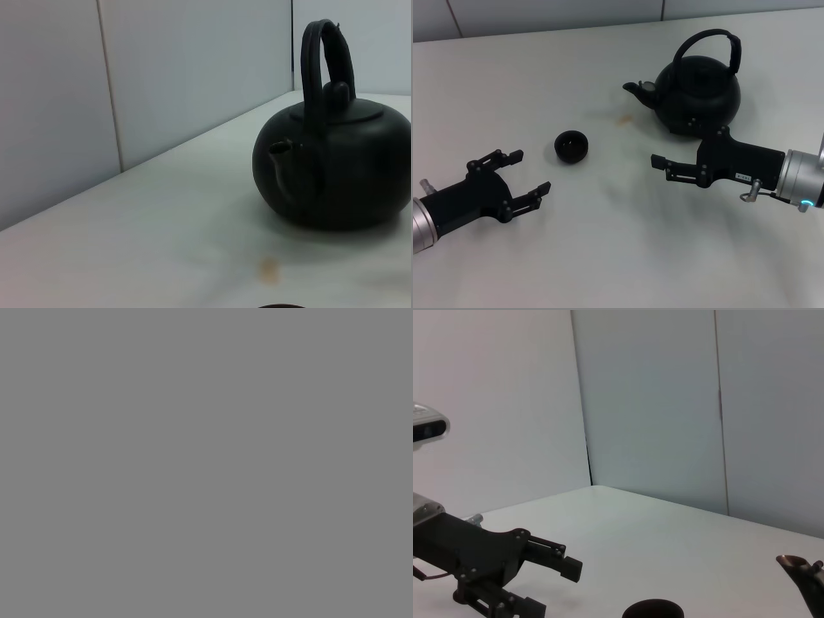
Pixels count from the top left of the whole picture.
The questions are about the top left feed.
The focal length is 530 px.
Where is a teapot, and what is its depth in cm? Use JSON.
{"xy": [341, 164], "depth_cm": 36.9}
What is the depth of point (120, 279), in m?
0.372
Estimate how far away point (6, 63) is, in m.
0.449
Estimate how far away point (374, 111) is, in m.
0.392
